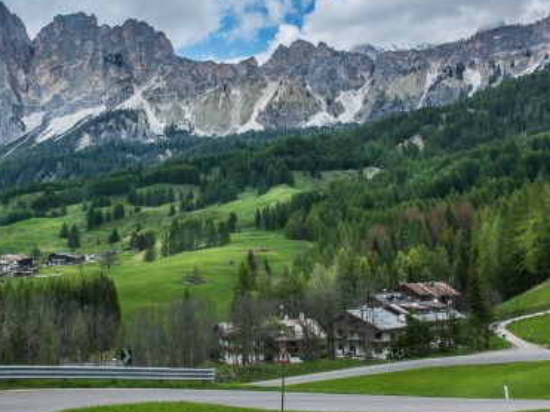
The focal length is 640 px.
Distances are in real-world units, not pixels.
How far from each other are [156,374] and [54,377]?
248 inches

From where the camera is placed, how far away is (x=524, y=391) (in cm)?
5383

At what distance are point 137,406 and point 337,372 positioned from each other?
2173 inches

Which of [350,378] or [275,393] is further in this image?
[350,378]

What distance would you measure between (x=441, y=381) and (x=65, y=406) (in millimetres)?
46017

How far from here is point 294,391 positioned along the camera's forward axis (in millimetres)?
40921

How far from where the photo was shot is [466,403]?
36192mm

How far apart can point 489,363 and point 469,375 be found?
611 cm

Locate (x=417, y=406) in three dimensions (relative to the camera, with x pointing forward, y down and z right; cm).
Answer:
(3418, 1040, 731)

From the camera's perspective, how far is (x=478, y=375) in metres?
65.7

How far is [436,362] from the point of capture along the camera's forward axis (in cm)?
7777

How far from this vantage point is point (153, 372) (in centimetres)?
3861

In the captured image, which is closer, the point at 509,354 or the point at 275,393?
the point at 275,393

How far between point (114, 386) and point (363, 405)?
13.9 meters

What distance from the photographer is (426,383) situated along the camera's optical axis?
63533mm

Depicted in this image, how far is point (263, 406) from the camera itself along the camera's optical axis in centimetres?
3012

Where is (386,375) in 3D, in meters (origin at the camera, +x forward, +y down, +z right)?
(68.63, 17.74, 11.51)

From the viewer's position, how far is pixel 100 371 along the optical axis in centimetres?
3656

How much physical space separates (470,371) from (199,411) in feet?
166

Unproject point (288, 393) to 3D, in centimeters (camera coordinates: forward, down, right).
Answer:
(3921, 1134, 74)
